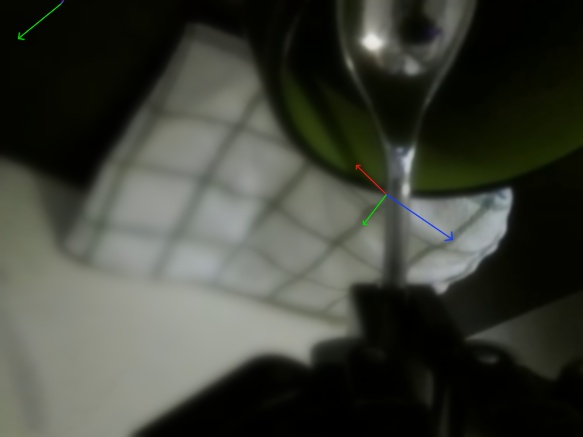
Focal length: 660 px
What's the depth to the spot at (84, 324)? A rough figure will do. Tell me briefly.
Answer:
Roughly 31 cm from the viewpoint.
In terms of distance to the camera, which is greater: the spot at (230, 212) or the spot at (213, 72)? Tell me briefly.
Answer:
Looks like the spot at (230, 212).
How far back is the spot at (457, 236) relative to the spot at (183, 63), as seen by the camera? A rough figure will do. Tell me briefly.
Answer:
Estimated 6 cm.
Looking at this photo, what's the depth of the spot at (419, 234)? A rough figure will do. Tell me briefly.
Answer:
Estimated at 32 cm.
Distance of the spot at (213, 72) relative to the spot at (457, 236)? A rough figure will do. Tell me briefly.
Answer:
My estimate is 14 cm.
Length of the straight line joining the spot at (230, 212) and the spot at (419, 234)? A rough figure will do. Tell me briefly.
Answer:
Roughly 9 cm.
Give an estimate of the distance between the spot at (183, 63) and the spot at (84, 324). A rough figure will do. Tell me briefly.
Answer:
roughly 14 cm
